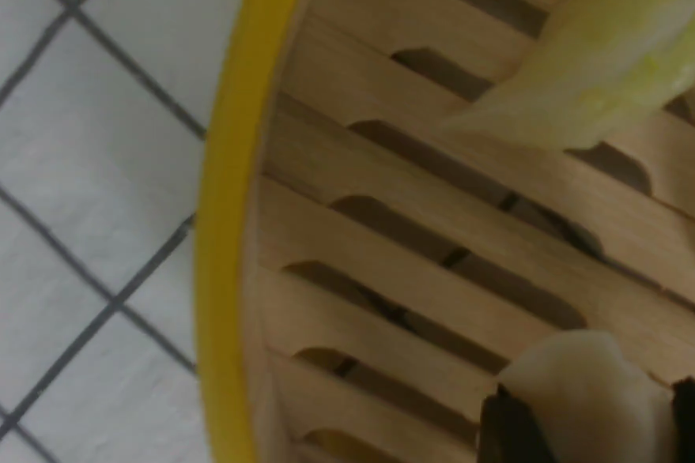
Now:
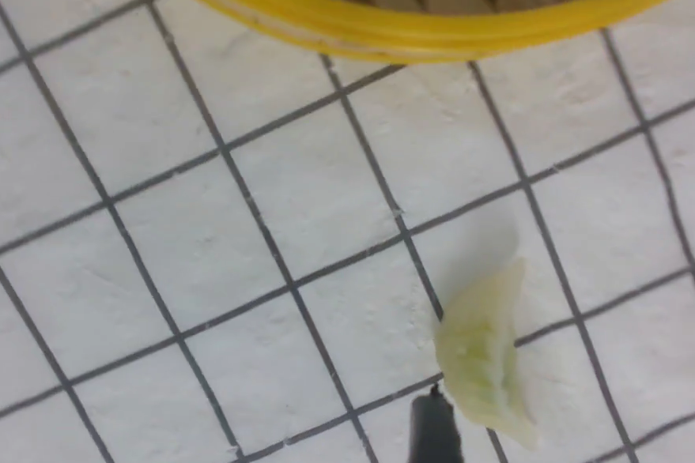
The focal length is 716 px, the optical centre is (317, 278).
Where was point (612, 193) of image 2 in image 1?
out of view
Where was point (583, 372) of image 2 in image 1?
out of view
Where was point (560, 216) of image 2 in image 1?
out of view
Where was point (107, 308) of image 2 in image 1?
out of view
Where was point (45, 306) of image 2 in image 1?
out of view
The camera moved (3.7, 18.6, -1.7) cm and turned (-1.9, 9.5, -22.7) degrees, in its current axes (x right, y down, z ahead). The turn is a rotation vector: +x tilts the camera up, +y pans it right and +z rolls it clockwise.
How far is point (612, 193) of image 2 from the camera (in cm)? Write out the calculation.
Same point in image 1: out of view, so can't triangulate
Depth by eye ≈ 22.8 cm
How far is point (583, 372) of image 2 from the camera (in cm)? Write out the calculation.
Same point in image 1: out of view, so can't triangulate
Depth by eye ≈ 23.8 cm
